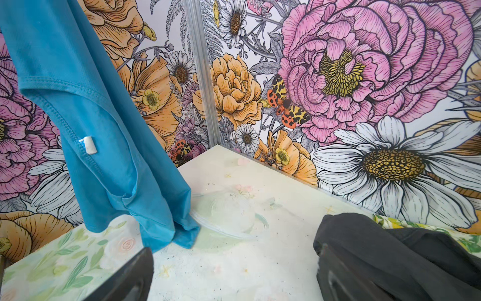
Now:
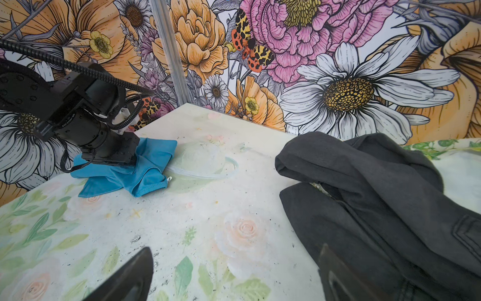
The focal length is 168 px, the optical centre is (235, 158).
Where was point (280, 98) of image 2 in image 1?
[313, 155]
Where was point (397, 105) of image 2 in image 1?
[455, 185]
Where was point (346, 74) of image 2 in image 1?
[390, 145]
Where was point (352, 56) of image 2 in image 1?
[398, 130]
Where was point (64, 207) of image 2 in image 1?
[101, 252]
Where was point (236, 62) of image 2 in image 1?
[269, 117]
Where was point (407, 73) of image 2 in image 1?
[468, 155]
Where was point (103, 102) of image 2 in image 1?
moved
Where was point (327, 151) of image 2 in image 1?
[379, 249]
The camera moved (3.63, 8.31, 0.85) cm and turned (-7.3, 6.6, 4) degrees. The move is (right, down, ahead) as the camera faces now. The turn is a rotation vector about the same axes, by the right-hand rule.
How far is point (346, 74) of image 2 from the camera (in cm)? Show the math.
Same point in image 1: (390, 145)
Lens distortion: small, but non-square pixels can throw off triangulation
Estimated depth: about 39.0 cm
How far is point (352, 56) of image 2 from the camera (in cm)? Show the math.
Same point in image 1: (398, 130)
Lens distortion: small, but non-square pixels can throw off triangulation
Estimated depth: about 36.7 cm
